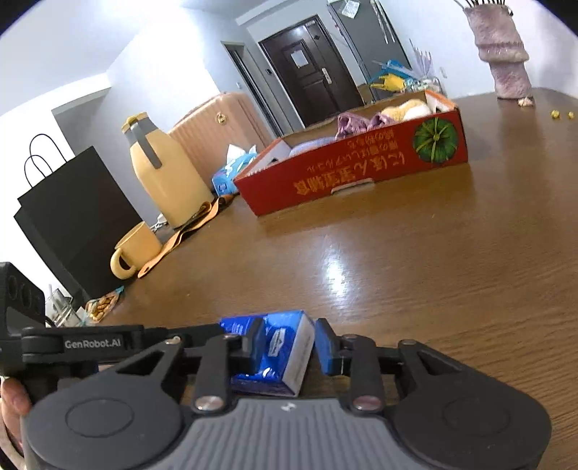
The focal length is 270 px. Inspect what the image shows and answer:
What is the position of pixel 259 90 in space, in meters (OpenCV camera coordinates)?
(-0.453, -2.474, 3.332)

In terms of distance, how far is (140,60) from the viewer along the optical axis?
85.11 inches

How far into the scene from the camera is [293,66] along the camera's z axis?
12.181 feet

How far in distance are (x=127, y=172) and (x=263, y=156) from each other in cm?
384.2

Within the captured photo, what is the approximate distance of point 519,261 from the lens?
5.35 inches

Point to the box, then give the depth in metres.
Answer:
(358, 173), 0.315 metres

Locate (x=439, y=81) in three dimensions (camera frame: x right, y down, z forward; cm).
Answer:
(109.0, -131.7, 141.7)

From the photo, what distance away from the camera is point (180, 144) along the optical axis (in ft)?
2.11

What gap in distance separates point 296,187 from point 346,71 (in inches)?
178.32

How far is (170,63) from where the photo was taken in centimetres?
217.5

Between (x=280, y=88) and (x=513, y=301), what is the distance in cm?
484.4

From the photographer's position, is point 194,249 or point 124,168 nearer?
point 194,249

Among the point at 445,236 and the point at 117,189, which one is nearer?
the point at 445,236

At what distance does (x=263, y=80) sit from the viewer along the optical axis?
346.0 centimetres

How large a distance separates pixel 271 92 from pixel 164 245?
3.96 m

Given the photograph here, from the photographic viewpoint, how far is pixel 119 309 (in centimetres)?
42.1

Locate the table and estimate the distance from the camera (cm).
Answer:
[415,271], 18.3 cm

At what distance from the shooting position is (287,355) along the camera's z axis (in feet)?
0.42

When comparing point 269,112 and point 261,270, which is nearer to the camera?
point 261,270
